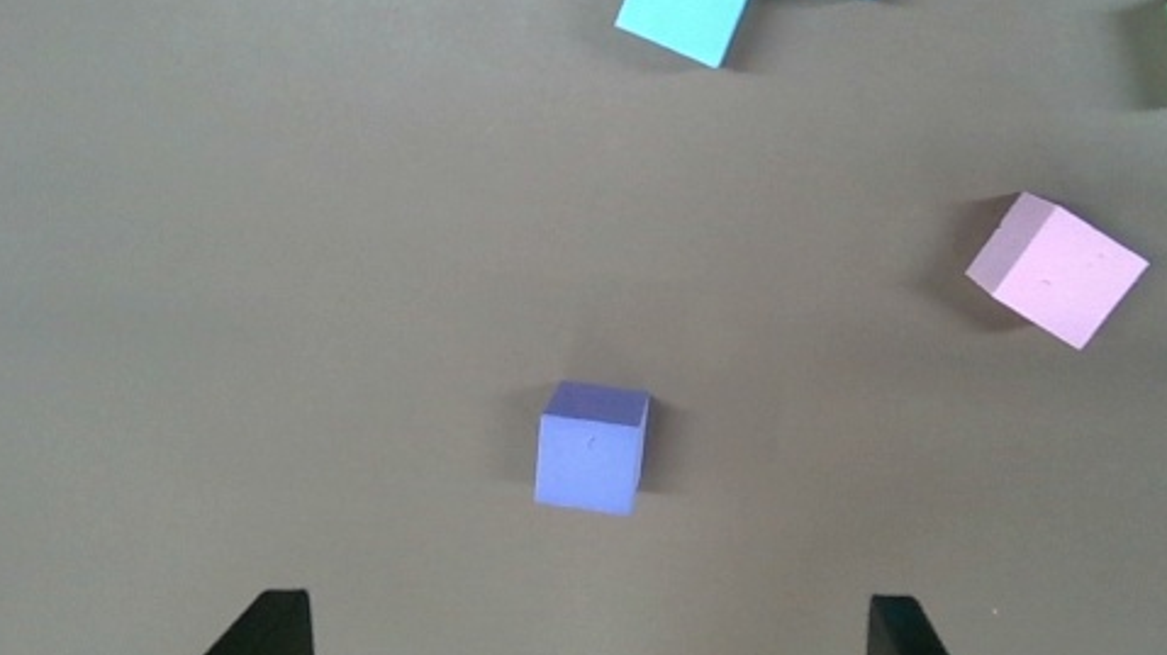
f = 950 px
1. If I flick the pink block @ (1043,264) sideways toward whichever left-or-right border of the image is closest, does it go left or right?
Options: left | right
right
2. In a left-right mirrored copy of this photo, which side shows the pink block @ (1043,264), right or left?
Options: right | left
left
